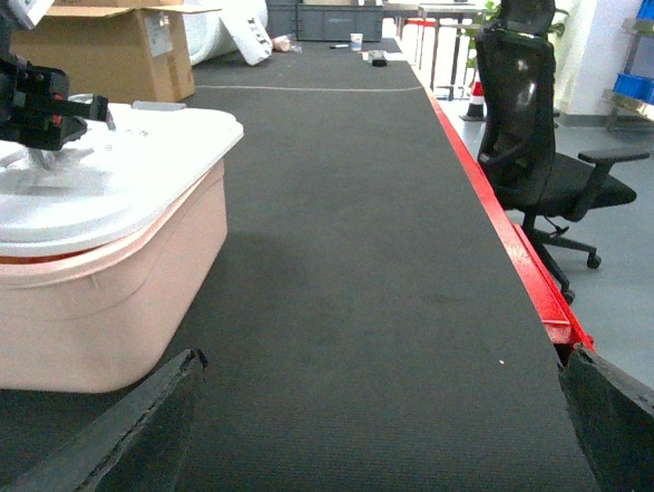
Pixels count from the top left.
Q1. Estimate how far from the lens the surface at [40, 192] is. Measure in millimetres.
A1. 324 mm

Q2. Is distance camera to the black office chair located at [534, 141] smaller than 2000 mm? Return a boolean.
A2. True

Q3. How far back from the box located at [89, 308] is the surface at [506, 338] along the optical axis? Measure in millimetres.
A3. 123 mm

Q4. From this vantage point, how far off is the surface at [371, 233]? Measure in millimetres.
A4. 618 mm

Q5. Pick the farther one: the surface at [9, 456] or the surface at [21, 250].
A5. The surface at [9, 456]

